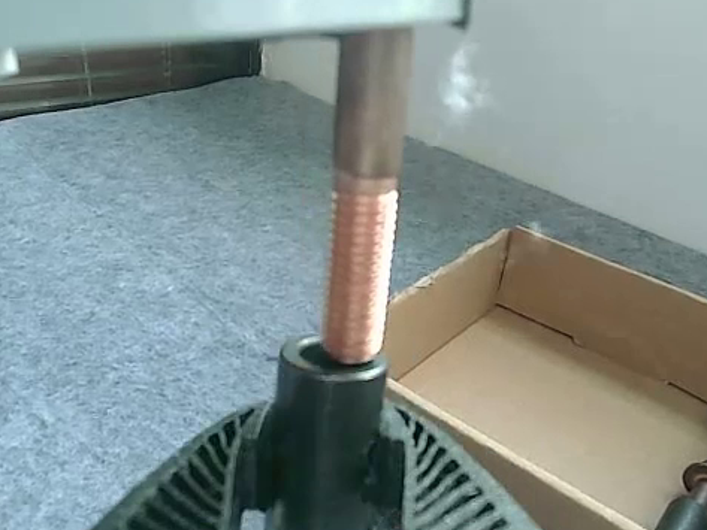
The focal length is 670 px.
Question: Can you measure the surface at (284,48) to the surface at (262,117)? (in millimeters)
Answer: 108 mm

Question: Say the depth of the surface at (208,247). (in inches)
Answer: 17.4 in

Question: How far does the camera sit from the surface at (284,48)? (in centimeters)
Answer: 73.0 cm

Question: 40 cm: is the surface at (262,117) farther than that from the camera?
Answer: Yes

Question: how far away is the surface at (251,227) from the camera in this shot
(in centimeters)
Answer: 46.7 cm

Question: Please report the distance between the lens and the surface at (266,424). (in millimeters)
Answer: 113 mm

